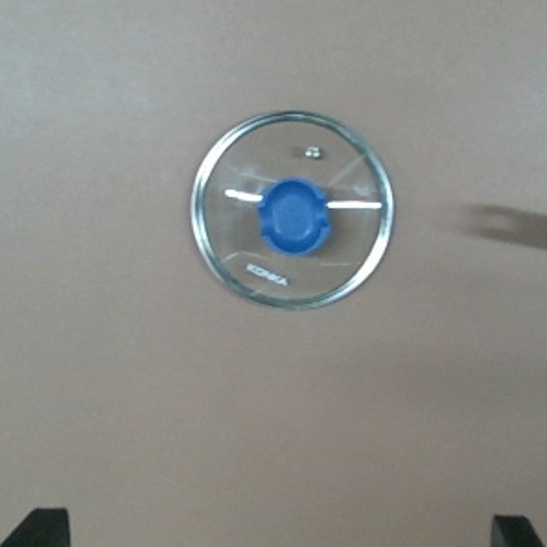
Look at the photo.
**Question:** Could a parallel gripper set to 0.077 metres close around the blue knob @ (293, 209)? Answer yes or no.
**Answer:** Yes

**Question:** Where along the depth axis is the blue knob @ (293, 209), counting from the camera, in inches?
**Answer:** 22.2

